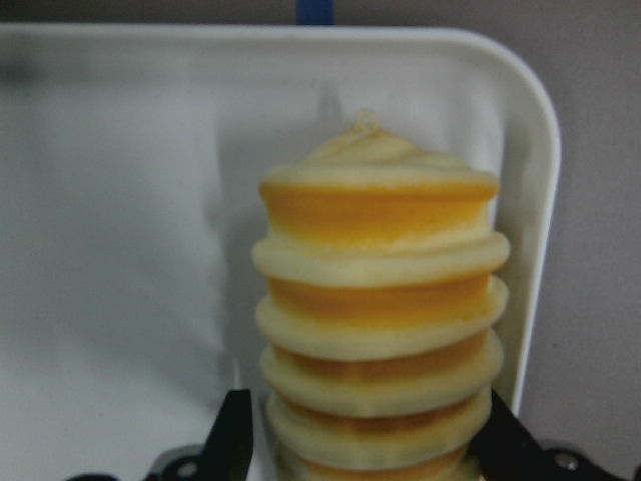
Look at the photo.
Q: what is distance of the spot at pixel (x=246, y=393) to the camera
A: 0.147 metres
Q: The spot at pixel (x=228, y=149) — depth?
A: 0.131 metres
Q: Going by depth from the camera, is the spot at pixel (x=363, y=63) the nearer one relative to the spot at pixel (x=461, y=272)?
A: no
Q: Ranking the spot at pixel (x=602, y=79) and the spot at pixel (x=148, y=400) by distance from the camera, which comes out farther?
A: the spot at pixel (x=148, y=400)
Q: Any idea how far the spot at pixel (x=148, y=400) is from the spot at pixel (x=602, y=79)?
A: 0.169 metres
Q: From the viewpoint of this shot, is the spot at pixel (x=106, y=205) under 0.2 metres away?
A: yes
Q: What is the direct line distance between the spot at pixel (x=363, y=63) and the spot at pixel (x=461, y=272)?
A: 0.062 metres
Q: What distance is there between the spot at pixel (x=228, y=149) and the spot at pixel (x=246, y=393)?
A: 0.075 metres
